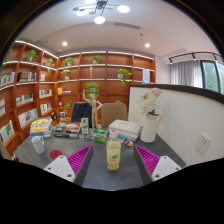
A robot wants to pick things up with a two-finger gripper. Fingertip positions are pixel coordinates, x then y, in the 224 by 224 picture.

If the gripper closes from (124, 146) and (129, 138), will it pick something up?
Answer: No

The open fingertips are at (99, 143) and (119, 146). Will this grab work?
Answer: No

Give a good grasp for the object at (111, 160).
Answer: [[104, 138], [121, 138]]

